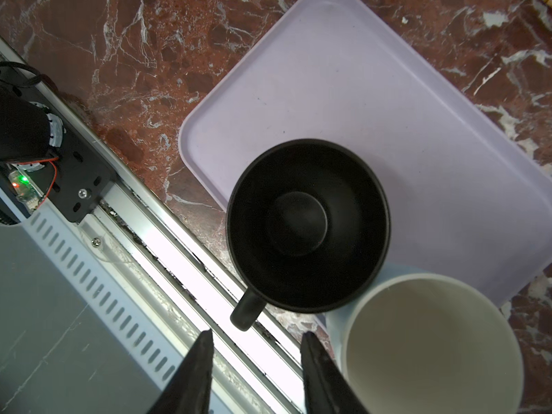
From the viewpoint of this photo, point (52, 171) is 23.3 centimetres away.
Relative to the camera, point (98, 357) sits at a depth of 22.9 centimetres.
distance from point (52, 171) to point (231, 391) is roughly 28.7 centimetres
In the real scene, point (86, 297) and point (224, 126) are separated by 22.7 centimetres, point to point.
